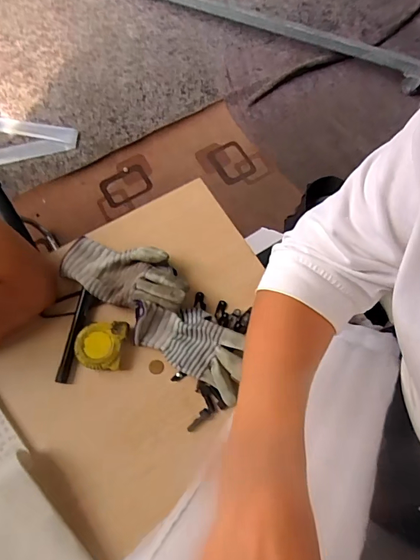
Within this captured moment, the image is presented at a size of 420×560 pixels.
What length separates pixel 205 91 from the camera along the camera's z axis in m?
1.756

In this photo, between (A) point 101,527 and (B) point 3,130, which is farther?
(B) point 3,130

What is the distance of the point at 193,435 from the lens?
53.6 cm

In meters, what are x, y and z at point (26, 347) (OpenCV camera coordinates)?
(-0.255, 0.094, 0.582)

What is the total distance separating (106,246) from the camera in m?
0.629

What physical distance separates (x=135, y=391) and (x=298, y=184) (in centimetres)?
124.2

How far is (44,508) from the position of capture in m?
0.490

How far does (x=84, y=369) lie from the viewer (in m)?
0.573

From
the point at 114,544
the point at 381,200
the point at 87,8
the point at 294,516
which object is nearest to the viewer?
the point at 294,516

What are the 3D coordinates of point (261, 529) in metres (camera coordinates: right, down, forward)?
(0.027, 0.130, 0.210)

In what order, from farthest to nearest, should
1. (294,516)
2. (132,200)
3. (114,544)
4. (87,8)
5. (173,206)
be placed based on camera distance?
(87,8) > (132,200) > (173,206) > (114,544) > (294,516)

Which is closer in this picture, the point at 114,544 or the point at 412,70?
the point at 114,544

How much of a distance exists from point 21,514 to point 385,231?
1.630 feet

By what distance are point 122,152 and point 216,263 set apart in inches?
45.88

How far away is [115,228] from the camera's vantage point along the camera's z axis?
0.642 meters

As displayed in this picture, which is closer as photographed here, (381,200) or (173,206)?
(381,200)

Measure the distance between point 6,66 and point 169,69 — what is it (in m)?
0.736

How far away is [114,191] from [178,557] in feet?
4.862

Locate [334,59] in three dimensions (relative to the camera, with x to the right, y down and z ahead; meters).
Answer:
(0.546, -0.959, 1.740)

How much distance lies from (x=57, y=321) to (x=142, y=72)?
155.8cm

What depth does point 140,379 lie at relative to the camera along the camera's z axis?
571mm

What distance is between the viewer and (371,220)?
283mm

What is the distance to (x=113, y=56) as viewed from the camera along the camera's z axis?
1.883 metres
